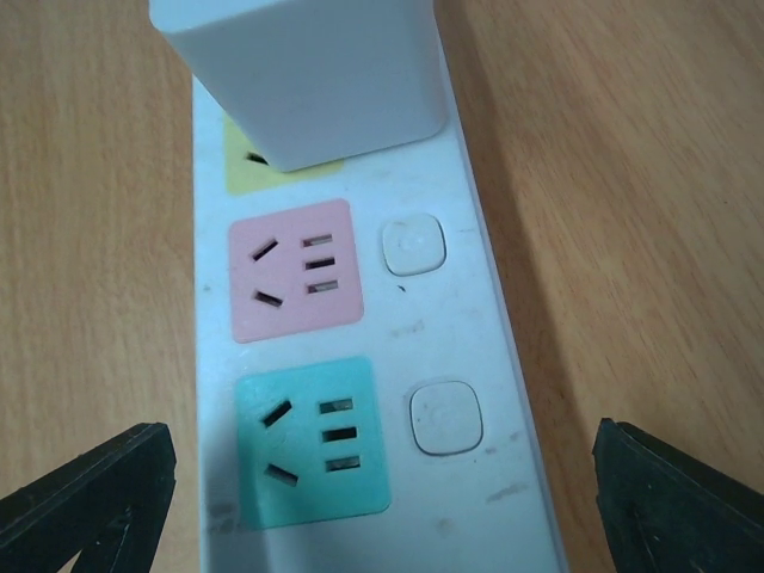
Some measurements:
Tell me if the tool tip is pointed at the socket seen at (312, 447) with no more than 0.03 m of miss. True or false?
true
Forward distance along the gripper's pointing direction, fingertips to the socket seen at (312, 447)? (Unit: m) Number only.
0.007
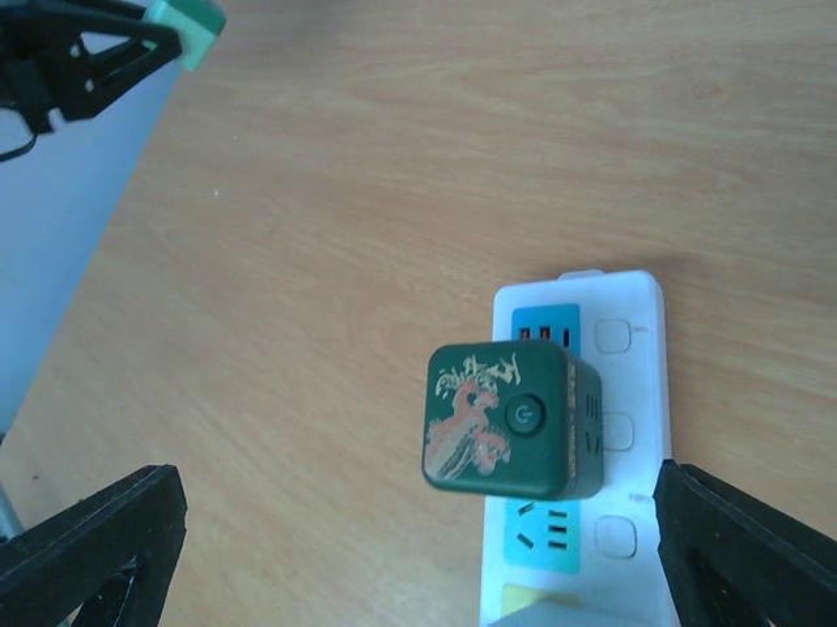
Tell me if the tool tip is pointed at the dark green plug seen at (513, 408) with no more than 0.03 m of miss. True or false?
false
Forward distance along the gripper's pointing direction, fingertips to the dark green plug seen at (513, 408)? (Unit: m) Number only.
0.077
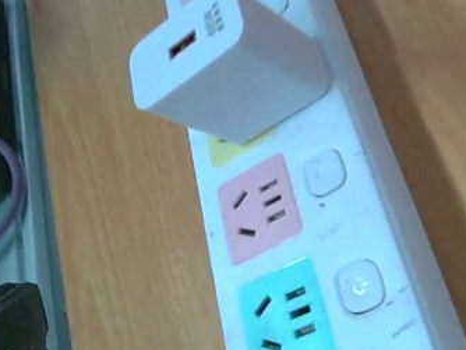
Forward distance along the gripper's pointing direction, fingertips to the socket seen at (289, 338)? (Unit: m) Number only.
0.062
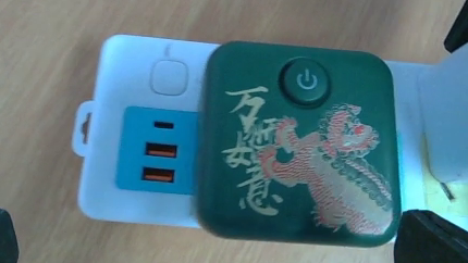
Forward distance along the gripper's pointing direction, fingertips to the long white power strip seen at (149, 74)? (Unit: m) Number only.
0.094
